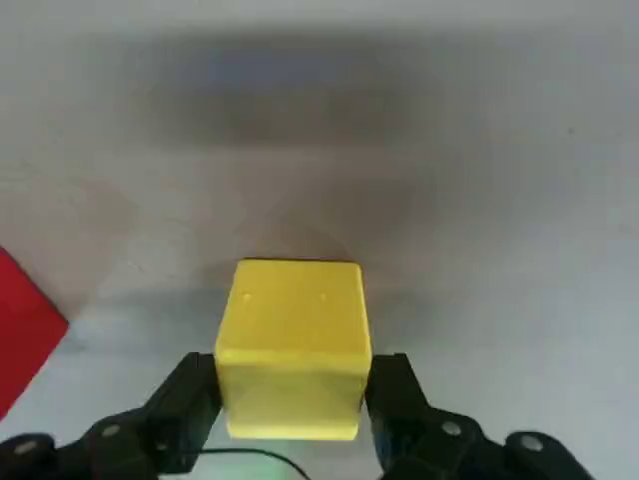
Planning a pinch grasp on the yellow cube at x=294, y=355: how wide is it? (Unit: mm) Answer: 48
From where this photo was taken, how far away is the yellow cube at x=294, y=355? (Unit: mm) Answer: 117
